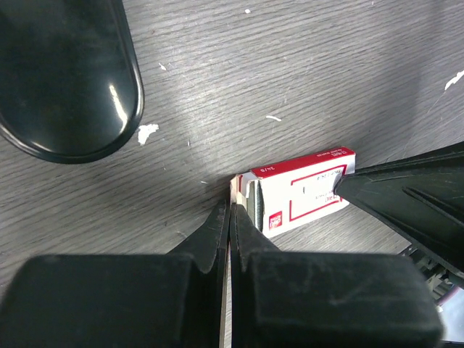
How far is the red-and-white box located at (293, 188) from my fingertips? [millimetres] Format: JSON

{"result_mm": 38}

